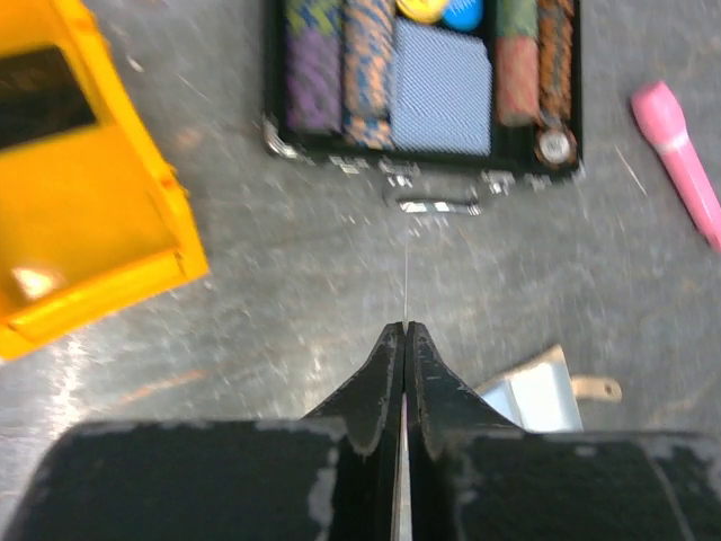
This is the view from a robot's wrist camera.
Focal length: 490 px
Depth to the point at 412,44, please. Close to 0.395 m.
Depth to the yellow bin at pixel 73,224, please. Close to 0.332 m.
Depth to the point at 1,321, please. Close to 0.283 m.
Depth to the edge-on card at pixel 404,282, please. Close to 0.421 m.
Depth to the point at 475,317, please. Close to 0.448 m.
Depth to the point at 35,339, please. Close to 0.294 m.
